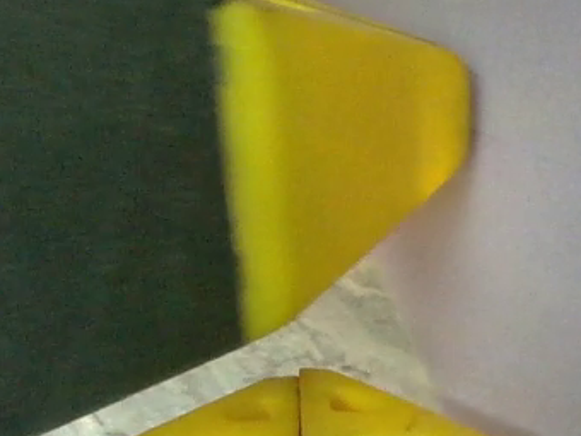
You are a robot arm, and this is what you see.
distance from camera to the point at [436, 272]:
9.9 centimeters.
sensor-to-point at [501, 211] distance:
8.9 centimeters.
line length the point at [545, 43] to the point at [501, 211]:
2.3 centimeters.
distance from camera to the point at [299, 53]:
6.2 centimeters.
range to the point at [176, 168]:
6.3 centimeters.
